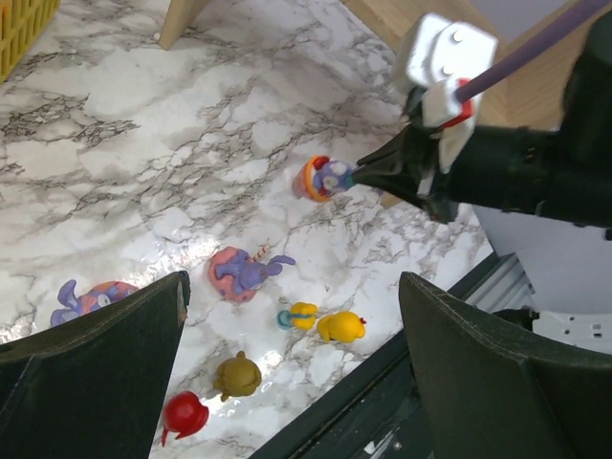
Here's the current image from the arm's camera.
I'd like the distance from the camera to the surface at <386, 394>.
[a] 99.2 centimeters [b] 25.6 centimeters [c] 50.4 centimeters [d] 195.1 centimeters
c
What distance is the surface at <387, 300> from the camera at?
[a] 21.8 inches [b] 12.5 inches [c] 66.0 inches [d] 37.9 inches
a
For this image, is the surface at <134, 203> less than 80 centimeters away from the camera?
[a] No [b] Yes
b
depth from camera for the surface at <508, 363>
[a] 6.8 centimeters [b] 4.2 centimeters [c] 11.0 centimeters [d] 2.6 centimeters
a
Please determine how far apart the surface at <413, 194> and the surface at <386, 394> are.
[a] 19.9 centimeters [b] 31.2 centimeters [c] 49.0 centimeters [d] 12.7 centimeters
b
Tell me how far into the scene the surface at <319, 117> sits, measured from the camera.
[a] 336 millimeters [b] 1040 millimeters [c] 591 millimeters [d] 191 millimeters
c
